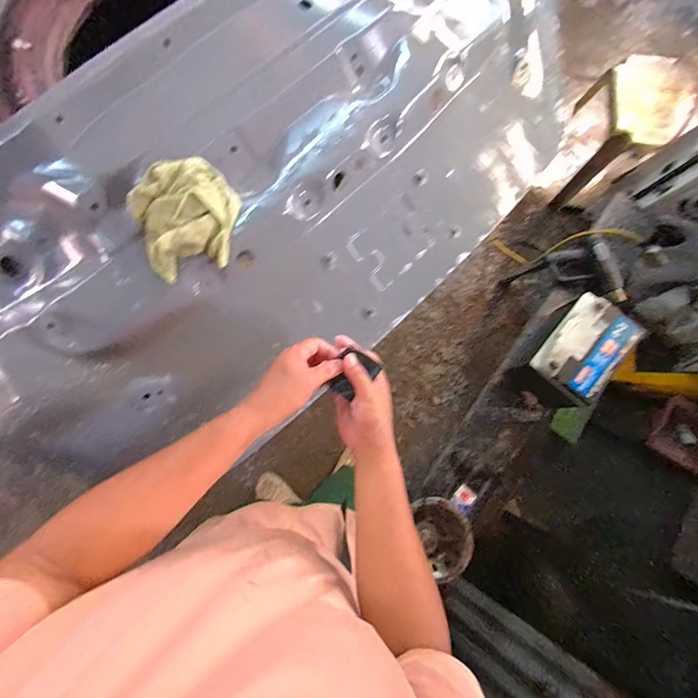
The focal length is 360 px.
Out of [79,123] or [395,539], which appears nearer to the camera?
[395,539]

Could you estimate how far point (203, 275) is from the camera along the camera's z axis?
1.722 feet

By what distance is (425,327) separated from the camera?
161.5cm

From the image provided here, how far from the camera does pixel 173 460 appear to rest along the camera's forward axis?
0.404 meters

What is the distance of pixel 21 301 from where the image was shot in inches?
21.84

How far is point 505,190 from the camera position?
27.32 inches

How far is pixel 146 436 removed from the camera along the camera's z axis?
0.571 metres

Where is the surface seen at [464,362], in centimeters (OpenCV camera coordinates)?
(49.8, 6.0, 156.1)

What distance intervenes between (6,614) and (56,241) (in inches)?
18.72

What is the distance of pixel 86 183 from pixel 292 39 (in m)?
0.368

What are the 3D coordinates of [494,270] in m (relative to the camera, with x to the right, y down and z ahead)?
(0.674, -0.365, 1.680)

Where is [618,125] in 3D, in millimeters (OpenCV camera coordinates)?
(1055, -876, 1418)

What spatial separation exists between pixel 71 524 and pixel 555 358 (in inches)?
38.95

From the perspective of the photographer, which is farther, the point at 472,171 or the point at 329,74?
the point at 472,171

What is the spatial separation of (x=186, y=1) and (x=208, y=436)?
0.617m

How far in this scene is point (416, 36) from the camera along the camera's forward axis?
614mm

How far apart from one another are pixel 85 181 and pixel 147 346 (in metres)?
0.242

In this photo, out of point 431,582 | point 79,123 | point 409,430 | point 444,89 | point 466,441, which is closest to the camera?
point 431,582

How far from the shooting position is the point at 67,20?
698 mm

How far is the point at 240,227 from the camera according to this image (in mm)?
530

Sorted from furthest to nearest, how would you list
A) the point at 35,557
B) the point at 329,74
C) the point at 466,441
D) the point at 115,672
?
the point at 466,441 → the point at 329,74 → the point at 35,557 → the point at 115,672

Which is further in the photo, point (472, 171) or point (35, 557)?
point (472, 171)

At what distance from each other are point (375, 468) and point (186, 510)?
23.0 centimetres
